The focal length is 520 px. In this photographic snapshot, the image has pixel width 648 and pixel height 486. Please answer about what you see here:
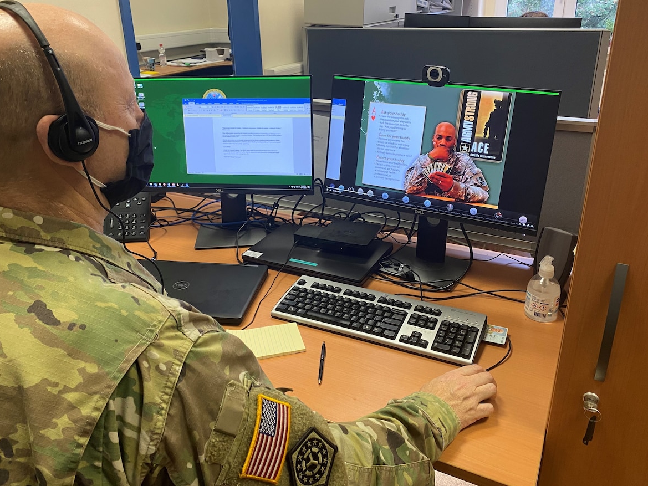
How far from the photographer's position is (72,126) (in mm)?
669

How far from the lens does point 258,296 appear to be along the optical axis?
128cm

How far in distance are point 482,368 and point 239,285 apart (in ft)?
1.98

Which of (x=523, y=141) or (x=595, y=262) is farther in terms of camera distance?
(x=523, y=141)

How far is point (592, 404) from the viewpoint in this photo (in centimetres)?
83

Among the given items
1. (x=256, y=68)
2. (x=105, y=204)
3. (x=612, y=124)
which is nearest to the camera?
(x=612, y=124)

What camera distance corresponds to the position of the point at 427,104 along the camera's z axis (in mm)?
1266

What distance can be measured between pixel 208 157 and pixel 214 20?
4.52 meters

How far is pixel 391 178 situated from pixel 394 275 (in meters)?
0.25

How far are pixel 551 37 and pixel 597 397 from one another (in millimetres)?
1387

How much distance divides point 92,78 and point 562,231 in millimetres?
1023

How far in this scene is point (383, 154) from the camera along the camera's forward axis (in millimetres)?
1347

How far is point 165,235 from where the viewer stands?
1639 mm

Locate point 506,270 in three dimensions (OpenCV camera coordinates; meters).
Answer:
(0.49, 0.07, 1.39)

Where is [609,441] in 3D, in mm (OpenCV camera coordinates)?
(470, 327, 856)

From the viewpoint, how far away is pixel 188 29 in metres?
5.19

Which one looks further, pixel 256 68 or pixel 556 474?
pixel 256 68

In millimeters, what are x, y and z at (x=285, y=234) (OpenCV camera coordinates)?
(-114, -25, 1560)

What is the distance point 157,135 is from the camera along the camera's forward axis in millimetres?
1533

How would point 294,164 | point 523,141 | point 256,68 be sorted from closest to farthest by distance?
point 523,141
point 294,164
point 256,68

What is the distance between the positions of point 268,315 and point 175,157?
63 centimetres

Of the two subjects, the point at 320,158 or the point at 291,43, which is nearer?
the point at 320,158

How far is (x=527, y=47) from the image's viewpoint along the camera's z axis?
185 centimetres
